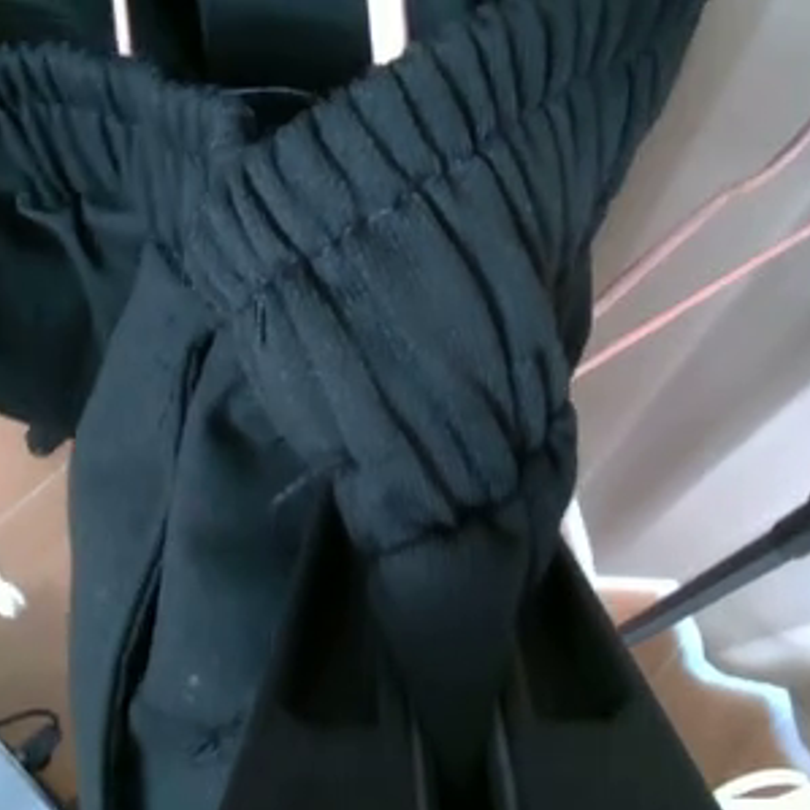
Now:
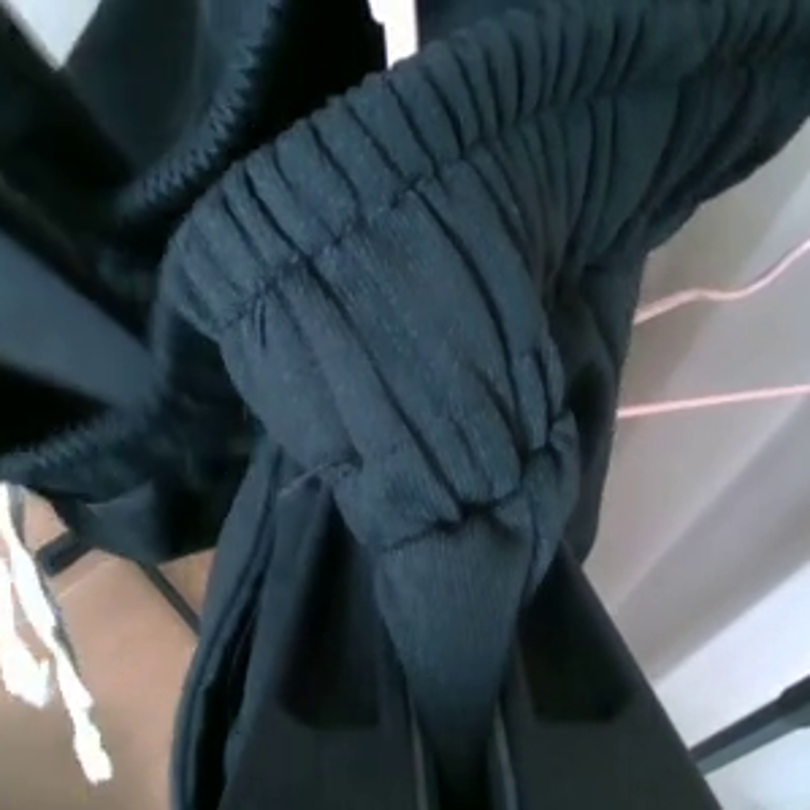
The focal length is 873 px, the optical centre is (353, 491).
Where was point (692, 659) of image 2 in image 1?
[691, 491]
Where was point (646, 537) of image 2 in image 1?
[643, 367]
